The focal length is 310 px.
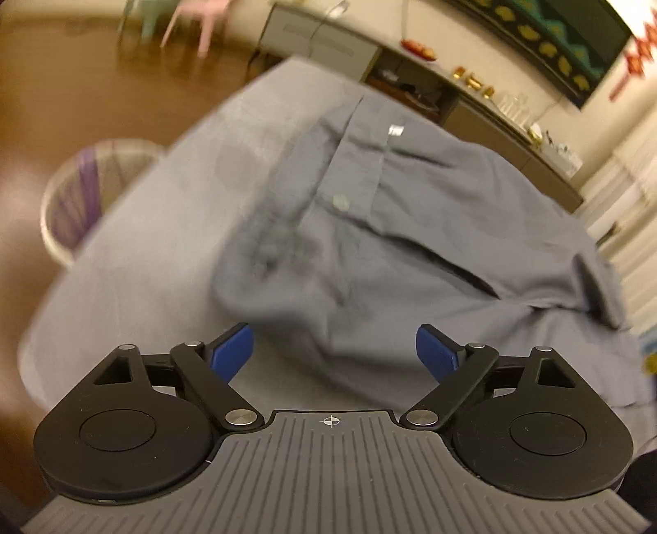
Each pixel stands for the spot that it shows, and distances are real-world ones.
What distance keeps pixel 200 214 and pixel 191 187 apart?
3.3 centimetres

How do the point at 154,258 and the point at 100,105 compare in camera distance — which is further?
the point at 100,105

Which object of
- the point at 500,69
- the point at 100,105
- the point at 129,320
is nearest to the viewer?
the point at 129,320

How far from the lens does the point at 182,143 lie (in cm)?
27.2

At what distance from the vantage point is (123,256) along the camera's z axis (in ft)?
0.62

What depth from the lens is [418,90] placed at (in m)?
1.63

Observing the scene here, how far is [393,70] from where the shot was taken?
1568mm

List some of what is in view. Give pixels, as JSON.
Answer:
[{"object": "grey shirt", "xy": [389, 230]}]

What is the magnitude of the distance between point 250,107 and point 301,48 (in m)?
1.39

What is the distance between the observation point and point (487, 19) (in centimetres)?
119.4

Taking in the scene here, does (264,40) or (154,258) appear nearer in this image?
(154,258)

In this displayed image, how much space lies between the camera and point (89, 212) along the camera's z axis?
1.422ft

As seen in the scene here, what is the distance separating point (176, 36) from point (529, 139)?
247.8 centimetres

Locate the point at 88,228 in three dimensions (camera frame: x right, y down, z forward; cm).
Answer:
(-47.8, -5.5, 44.0)

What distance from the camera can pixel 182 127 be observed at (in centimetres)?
98.8

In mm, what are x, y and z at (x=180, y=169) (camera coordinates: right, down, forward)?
(-148, -83, 253)

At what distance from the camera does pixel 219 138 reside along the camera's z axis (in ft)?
0.97

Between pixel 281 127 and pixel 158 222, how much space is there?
204 mm
